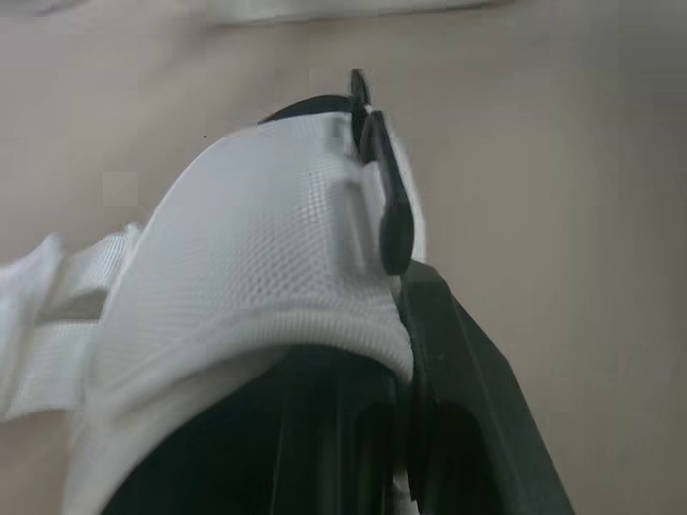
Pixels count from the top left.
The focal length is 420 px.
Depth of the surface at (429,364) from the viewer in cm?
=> The depth is 5.8 centimetres.
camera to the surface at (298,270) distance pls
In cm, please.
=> 6.2 centimetres from the camera.
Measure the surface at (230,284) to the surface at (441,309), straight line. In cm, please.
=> Close to 3.3 centimetres.
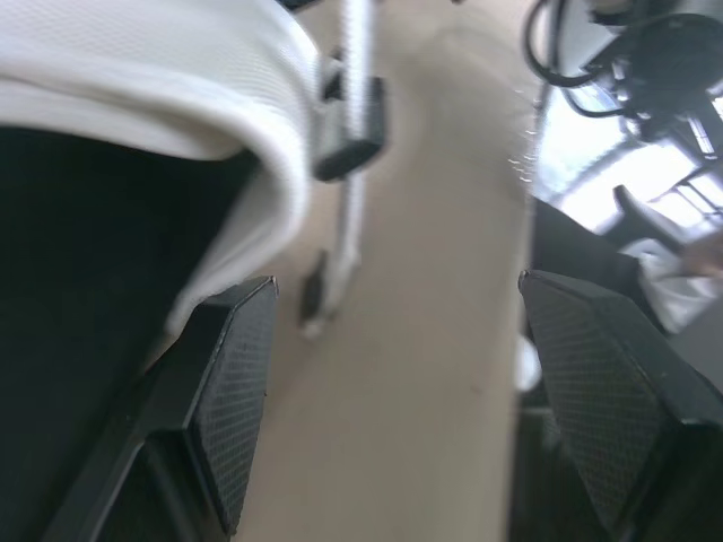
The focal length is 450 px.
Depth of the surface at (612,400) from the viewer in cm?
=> The depth is 6.7 centimetres.
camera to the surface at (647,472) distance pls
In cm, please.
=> 6.0 centimetres from the camera.
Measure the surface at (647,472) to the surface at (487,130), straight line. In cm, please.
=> Close to 25.0 centimetres.
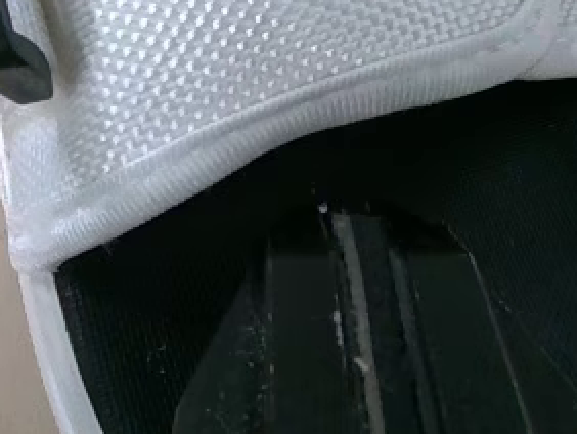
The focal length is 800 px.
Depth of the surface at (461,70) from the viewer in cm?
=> The depth is 9.0 centimetres.
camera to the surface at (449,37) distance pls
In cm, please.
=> 8.8 centimetres from the camera.
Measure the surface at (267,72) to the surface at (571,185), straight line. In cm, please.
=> Close to 6.0 centimetres.
